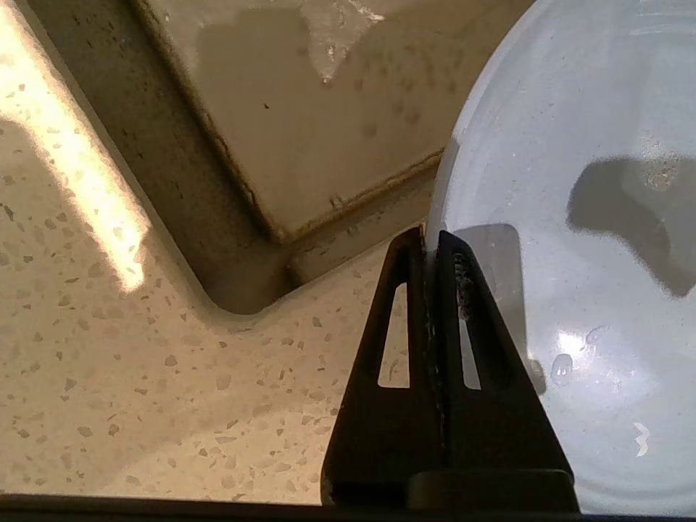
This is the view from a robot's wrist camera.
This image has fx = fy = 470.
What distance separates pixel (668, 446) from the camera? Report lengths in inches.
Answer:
It's roughly 6.1 inches from the lens.
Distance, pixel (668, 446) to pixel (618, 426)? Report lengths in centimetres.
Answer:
Approximately 2.1 centimetres.
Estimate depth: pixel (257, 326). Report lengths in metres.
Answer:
It's 0.161 metres away.
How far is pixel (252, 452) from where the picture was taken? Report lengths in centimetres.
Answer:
Roughly 16.3 centimetres from the viewpoint.
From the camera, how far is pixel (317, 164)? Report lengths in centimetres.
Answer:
That's 35.5 centimetres.
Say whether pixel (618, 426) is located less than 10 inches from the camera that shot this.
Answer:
yes
